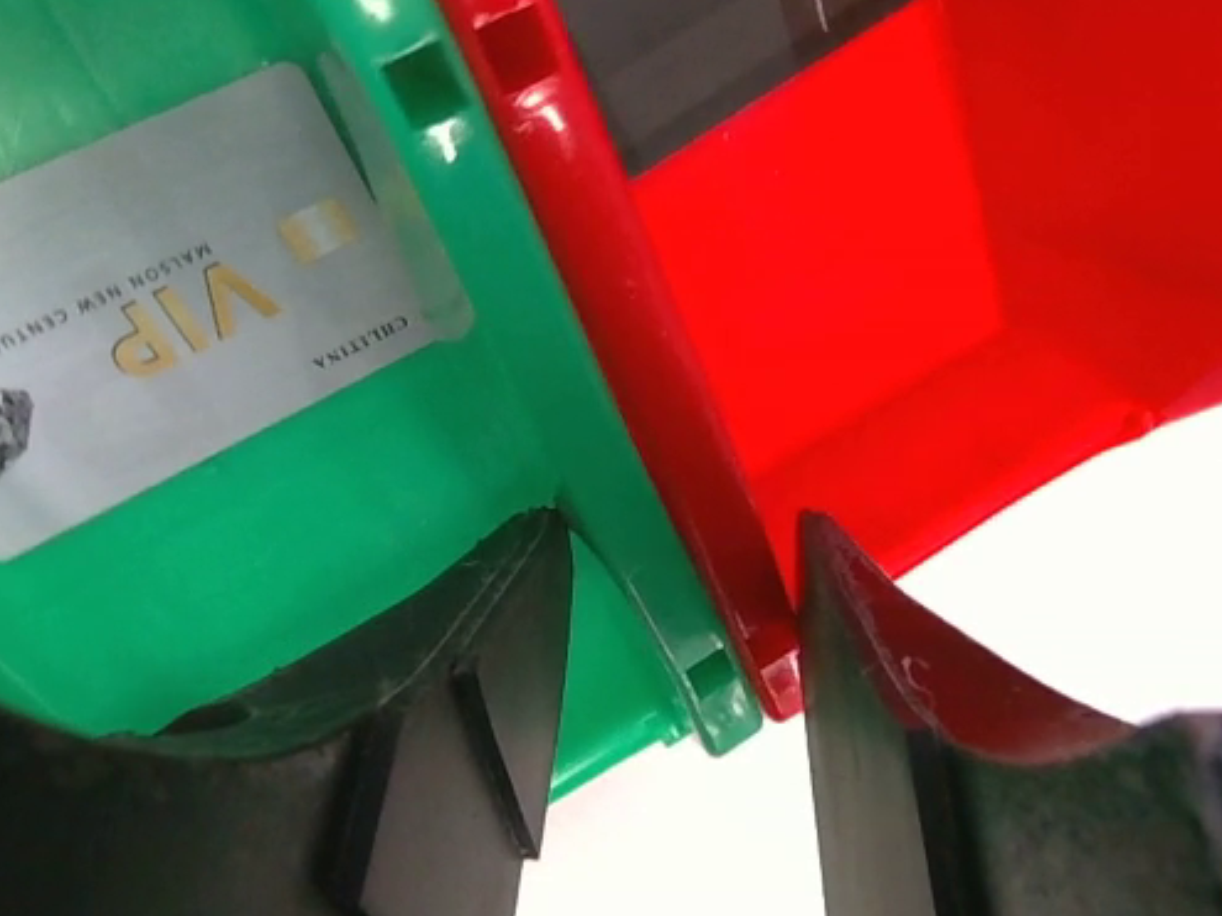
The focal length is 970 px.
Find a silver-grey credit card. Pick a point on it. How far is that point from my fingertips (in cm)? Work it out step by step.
Where the fingertips would meet: at (687, 522), depth ≈ 15.0 cm
Silver-grey credit card: at (181, 282), depth ≈ 16.0 cm
Forward = object depth - fingertip depth = 16.0 - 15.0 = 1.0 cm
Right of the fingertips ≈ -8.5 cm
Down from the fingertips ≈ -3.9 cm
Total distance = √(forward² + right² + down²) = √(1.0² + (-8.5)² + (-3.9)²) = 9.4 cm
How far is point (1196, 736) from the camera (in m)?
0.033
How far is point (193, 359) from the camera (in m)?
0.165
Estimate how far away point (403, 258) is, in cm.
17.2
